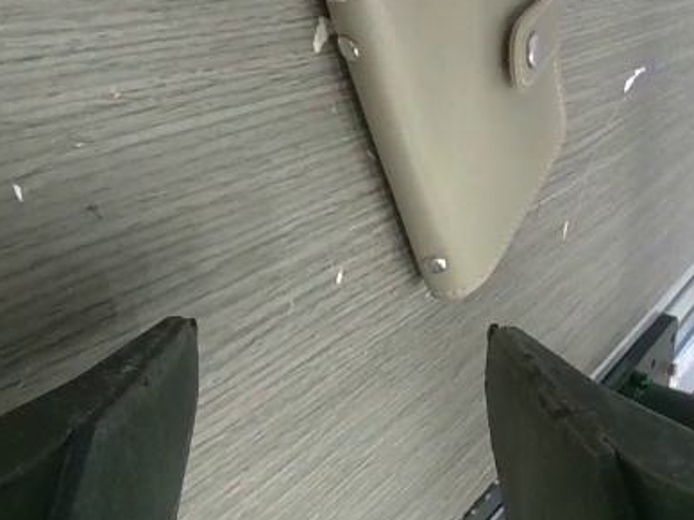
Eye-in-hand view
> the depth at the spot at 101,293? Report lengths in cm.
14.5 cm
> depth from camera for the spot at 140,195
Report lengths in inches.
5.8 in
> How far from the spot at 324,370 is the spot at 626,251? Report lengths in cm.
25.8 cm
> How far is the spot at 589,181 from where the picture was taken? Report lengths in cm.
34.2 cm
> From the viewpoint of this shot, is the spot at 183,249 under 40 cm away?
yes
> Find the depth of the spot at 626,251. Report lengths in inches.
16.2 in
